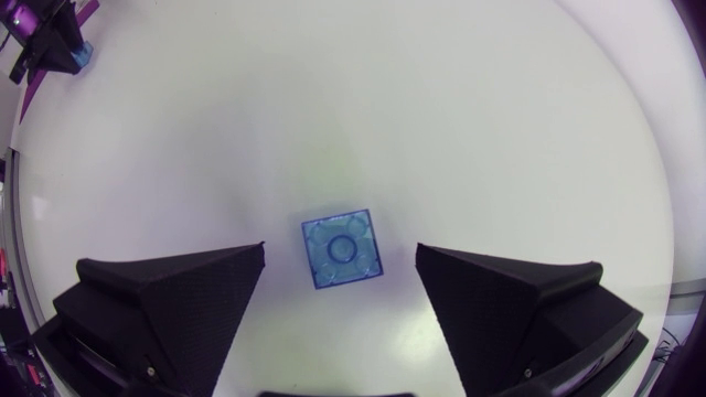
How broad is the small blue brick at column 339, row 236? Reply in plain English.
The span of the small blue brick at column 339, row 236 from edge to edge is 0.030 m.
